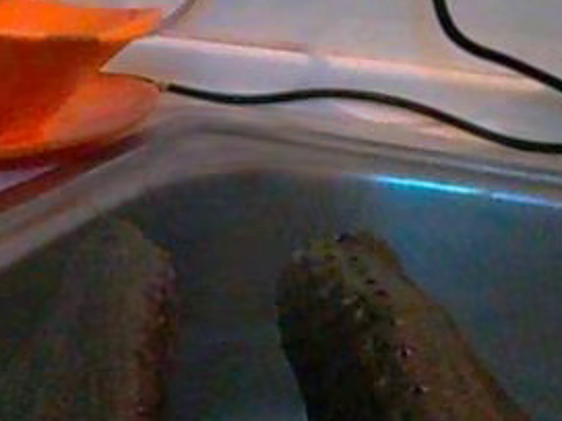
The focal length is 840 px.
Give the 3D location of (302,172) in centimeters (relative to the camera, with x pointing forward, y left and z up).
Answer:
(42.5, -1.0, 1.9)

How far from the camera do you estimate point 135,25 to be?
0.381m

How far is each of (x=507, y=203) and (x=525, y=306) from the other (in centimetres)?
5.2

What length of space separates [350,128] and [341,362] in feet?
1.338

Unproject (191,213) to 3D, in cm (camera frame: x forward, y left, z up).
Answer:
(39.2, 4.3, -0.1)

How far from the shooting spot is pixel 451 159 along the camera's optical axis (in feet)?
1.449

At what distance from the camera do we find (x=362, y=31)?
1.662 ft

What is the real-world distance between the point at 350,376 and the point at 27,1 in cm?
42.8

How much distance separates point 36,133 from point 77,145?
24mm

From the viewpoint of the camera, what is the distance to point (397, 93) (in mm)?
501

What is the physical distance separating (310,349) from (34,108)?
0.972ft

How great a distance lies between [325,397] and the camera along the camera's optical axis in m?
0.087

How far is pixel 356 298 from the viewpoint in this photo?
88 mm

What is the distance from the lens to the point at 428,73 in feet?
1.624

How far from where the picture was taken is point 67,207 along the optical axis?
332 millimetres

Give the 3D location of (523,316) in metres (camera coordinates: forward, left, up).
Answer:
(0.424, -0.117, -0.052)

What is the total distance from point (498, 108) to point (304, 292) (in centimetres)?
40.8

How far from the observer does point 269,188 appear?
0.420m
